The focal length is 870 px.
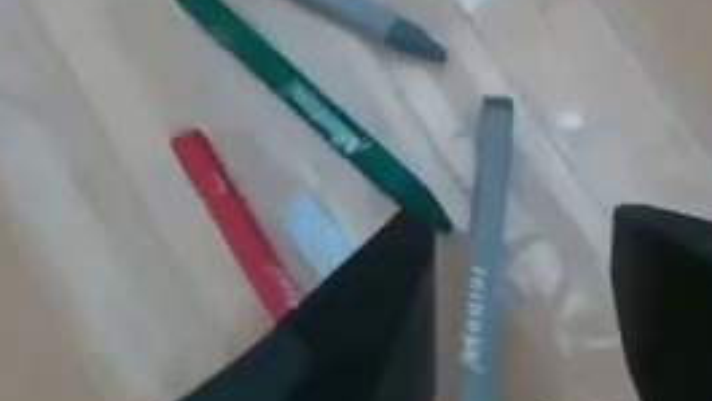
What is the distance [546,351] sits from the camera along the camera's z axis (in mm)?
212

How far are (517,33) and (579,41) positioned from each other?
0.016 meters

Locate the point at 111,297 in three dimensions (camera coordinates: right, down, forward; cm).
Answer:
(-5.8, 2.2, 21.9)

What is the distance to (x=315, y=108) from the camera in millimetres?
218

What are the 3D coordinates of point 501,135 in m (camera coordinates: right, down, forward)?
(0.037, -0.016, 0.217)

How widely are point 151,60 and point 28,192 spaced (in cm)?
4.4

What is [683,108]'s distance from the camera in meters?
0.215

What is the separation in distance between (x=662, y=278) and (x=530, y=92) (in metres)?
0.135

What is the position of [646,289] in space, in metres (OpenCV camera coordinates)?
(0.032, 0.010, 0.094)

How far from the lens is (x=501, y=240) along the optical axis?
0.215m

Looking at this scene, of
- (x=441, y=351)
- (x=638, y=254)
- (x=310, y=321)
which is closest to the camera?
(x=310, y=321)

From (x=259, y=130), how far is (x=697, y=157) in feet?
0.364

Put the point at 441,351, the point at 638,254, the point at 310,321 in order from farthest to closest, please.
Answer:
the point at 441,351
the point at 638,254
the point at 310,321

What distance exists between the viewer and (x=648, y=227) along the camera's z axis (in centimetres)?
9.5

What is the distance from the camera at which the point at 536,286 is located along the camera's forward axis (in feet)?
0.701

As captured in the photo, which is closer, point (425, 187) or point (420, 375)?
point (420, 375)

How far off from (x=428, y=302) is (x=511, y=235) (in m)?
0.130

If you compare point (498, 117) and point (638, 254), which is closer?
point (638, 254)

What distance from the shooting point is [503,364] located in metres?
0.213

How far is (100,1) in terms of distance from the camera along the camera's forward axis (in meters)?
0.226

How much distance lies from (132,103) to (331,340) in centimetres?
16.4

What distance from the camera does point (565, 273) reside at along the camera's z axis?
21.4 cm
